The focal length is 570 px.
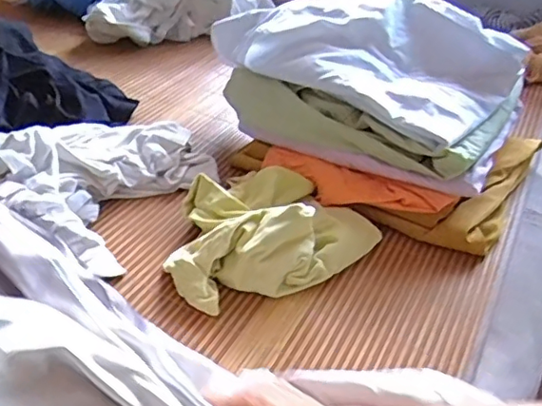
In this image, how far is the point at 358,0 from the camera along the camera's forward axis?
763 millimetres

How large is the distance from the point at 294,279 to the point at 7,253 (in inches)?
10.45

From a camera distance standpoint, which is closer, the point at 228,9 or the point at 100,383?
the point at 100,383

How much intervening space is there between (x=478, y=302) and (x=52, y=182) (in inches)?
18.08

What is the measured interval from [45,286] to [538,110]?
92.6 centimetres

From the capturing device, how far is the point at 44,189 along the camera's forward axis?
1.934 feet

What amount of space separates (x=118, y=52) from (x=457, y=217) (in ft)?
2.12

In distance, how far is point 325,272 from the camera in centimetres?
57.2

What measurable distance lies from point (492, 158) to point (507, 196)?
7.6 centimetres

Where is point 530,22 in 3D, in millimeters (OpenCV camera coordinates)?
(485, -337, 1091)

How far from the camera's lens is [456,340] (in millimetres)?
531

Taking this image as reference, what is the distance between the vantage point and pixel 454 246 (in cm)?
62.5

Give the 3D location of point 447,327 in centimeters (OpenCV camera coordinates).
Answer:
(17.1, 12.1, 54.5)

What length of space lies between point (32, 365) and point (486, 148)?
518 mm

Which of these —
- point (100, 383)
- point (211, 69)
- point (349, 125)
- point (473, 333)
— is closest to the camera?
point (100, 383)

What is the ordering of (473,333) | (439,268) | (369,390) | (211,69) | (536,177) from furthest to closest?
(211,69) > (536,177) > (439,268) > (473,333) > (369,390)

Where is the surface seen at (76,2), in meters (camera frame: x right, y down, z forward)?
(-0.373, -0.383, 1.100)

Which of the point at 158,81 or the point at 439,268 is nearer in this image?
the point at 439,268

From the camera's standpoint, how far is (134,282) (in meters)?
0.56

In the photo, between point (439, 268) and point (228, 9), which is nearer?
point (439, 268)

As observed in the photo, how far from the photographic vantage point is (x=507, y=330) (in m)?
0.55

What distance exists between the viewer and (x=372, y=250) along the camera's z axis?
612 millimetres

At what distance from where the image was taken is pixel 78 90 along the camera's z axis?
0.79m
